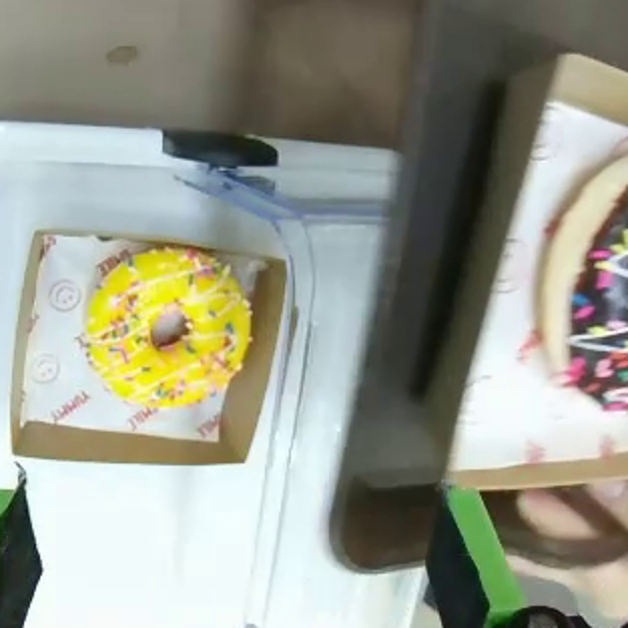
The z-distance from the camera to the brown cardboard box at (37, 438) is 40.3 centimeters.
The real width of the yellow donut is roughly 9.0 centimeters.
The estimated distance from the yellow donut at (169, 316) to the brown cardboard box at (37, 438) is 10.5 centimeters.
